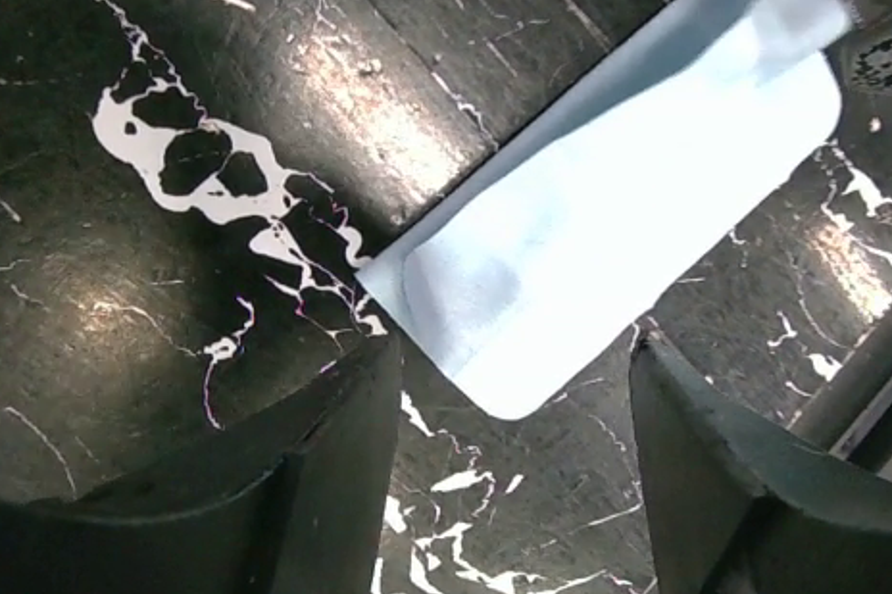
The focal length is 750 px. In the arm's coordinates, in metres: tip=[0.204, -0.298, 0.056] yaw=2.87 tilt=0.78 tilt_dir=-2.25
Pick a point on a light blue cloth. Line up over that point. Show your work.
Light blue cloth: at (566, 235)
Spot straight below the gripper: (452, 309)
Offset right in the image ~ 0.031 m
Offset up in the image ~ 0.018 m
Image right, in the arm's axes = (cos(yaw), sin(yaw)) = (cos(2.87), sin(2.87)) = (-0.963, 0.268)
Image up, in the arm's axes = (-sin(yaw), cos(yaw)) = (-0.268, -0.963)
Move = offset right * image right + offset up * image up = 0.031 * (-0.963, 0.268) + 0.018 * (-0.268, -0.963) = (-0.035, -0.009) m
Target = tip + move = (0.204, -0.298) + (-0.035, -0.009) = (0.169, -0.307) m
Length of the move = sqrt((-0.035)**2 + (-0.009)**2) = 0.036 m
Already lined up (within 0.02 m)? 0.036 >= 0.02, so no
